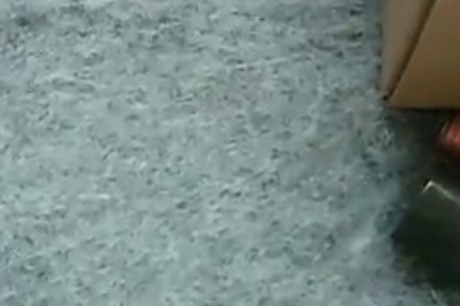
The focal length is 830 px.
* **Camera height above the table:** 16.5 cm.
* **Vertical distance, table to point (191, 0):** 0.0 cm.
